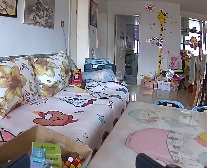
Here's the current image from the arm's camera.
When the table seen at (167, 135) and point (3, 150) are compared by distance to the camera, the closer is point (3, 150).
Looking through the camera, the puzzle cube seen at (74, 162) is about 16 inches away.
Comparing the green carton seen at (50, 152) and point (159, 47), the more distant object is point (159, 47).
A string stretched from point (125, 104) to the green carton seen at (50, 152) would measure 51 inches.
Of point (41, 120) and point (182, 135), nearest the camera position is point (182, 135).
